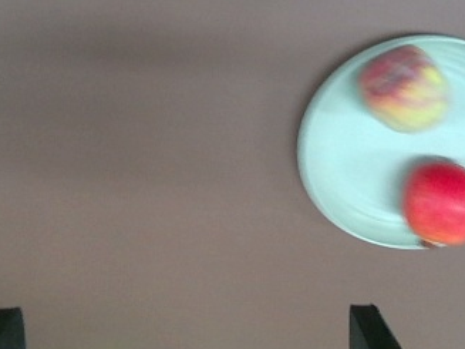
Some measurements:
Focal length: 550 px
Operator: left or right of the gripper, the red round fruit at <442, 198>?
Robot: Right.
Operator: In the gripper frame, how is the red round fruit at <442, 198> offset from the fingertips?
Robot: Right 21.2 centimeters, down 5.5 centimeters, forward 32.8 centimeters.
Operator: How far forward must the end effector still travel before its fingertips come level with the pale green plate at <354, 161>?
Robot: ~39.3 centimeters.
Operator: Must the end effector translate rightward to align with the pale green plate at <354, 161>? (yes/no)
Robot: Yes.
